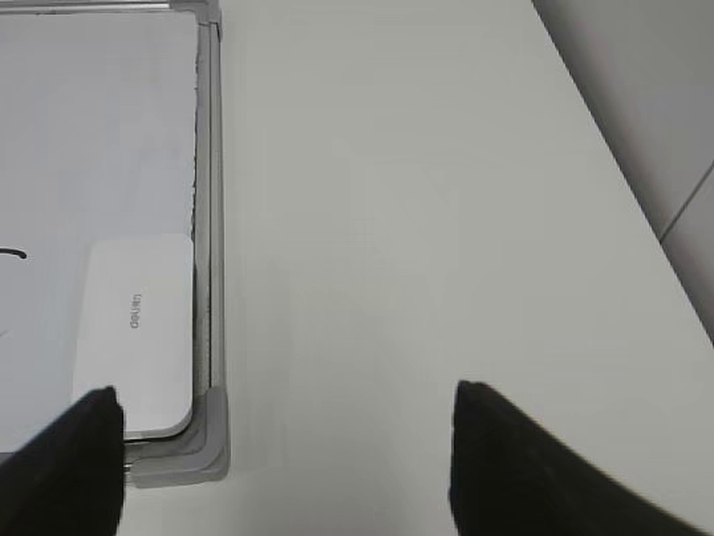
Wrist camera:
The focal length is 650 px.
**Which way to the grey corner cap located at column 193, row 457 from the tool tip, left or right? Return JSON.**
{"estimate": "left"}

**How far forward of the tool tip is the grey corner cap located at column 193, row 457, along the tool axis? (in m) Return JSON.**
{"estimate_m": 0.170}

